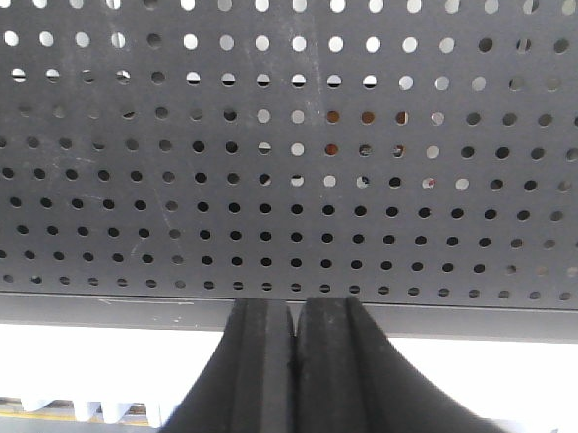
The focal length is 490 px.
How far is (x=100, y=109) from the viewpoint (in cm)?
23.2

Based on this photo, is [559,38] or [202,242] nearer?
[559,38]

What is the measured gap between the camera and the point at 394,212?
0.814 feet

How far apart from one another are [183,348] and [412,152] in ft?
0.54

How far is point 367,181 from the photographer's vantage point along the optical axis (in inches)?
9.50

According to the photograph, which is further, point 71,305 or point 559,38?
point 71,305

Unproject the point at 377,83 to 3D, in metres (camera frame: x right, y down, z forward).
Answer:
(0.040, -0.060, 0.218)

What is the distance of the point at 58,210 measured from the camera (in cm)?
25.5

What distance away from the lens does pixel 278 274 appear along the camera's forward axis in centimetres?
26.5

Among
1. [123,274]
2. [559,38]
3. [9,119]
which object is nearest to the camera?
[559,38]

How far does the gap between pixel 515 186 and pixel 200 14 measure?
167 mm

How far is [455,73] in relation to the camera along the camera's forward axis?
214 mm

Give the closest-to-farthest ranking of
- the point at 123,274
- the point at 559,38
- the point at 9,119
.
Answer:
the point at 559,38
the point at 9,119
the point at 123,274

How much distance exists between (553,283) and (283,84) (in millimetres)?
175

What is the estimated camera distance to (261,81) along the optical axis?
225mm

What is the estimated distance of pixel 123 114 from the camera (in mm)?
232

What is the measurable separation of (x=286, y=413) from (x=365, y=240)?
18.0 cm

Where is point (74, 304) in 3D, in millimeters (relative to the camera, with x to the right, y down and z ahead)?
(-122, 50, 281)

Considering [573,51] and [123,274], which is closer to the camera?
[573,51]

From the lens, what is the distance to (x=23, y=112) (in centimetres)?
23.4

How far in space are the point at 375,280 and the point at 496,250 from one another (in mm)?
64

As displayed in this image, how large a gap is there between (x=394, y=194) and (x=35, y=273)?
0.20 meters

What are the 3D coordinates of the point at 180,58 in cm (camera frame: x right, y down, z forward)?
(-4.9, -7.2, 22.0)
